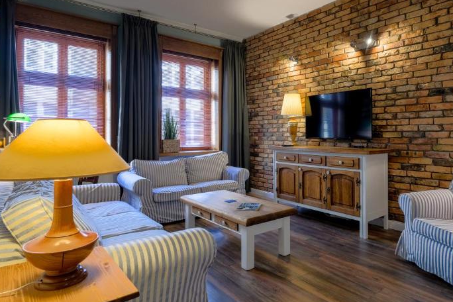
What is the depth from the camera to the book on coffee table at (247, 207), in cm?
281.8
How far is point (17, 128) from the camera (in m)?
2.73
